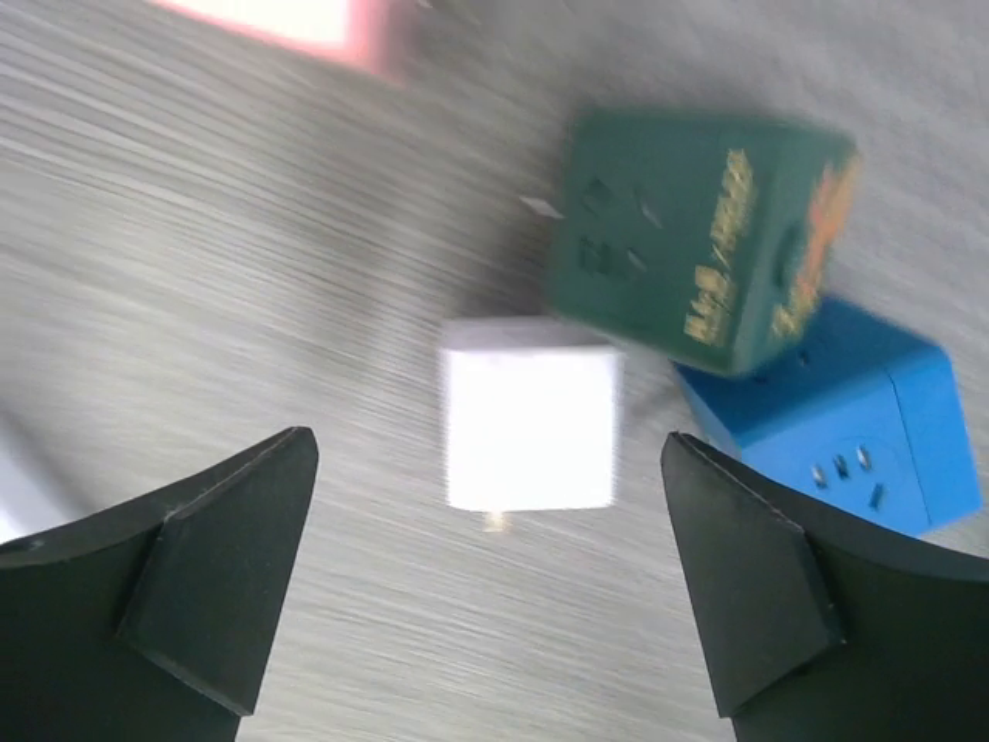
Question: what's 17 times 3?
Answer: it's 51

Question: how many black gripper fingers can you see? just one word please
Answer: two

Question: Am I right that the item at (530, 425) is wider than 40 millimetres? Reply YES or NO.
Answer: YES

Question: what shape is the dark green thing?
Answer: it's shaped like a cube with slightly rounded edges.

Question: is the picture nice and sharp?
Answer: no, it's pretty blurry

